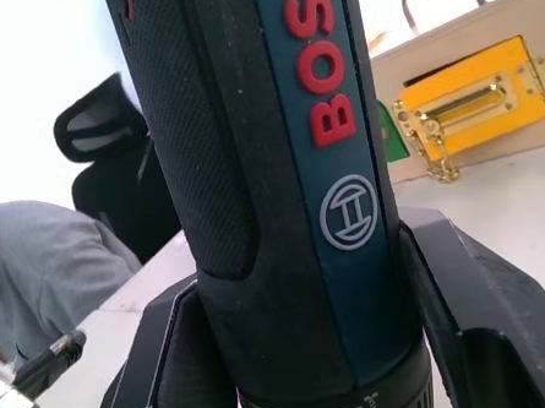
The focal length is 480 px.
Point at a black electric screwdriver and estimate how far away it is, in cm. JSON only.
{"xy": [243, 37], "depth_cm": 5.6}
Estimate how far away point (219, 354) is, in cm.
8.1
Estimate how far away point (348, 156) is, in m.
0.065
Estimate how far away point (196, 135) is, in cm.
6.2
